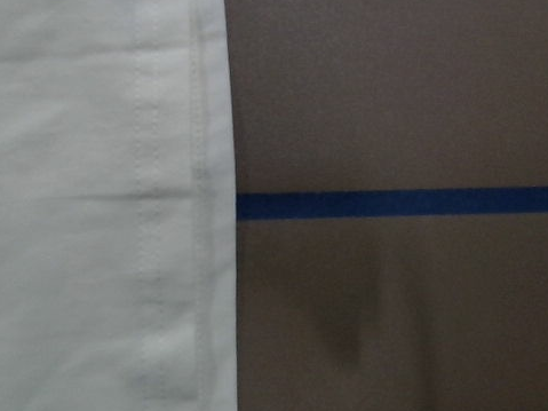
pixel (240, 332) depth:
191 mm
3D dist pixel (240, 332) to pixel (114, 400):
48 mm
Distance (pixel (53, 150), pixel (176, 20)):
63 mm
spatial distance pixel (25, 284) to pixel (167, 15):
105 mm
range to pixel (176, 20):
184 mm
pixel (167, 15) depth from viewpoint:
184 mm
